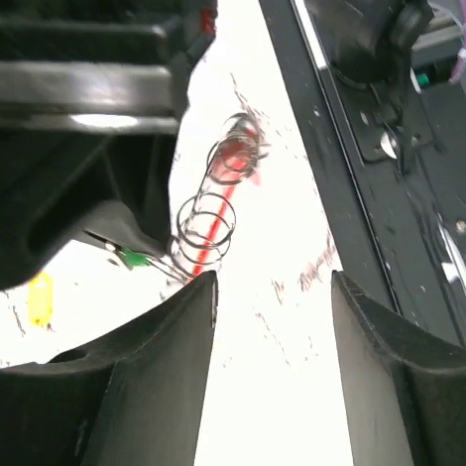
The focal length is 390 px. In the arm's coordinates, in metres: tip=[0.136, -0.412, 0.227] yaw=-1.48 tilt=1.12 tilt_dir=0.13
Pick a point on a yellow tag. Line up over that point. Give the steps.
Yellow tag: at (42, 285)
Going straight down, the gripper lands at: (275, 283)
Error right in the picture ~ -0.246 m
Error up in the picture ~ 0.024 m
Picture right, in the arm's axes = (cos(yaw), sin(yaw)) = (cos(-1.48), sin(-1.48)) = (0.091, -0.996)
Picture up, in the arm's axes = (-sin(yaw), cos(yaw)) = (0.996, 0.091)
Move = error right * picture right + error up * picture up = -0.246 * (0.091, -0.996) + 0.024 * (0.996, 0.091) = (0.002, 0.247) m
Target = tip + move = (0.136, -0.412) + (0.002, 0.247) = (0.138, -0.165) m
Length of the move = sqrt(0.002**2 + 0.247**2) = 0.247 m
Already lined up (within 0.02 m)? 0.247 >= 0.02, so no
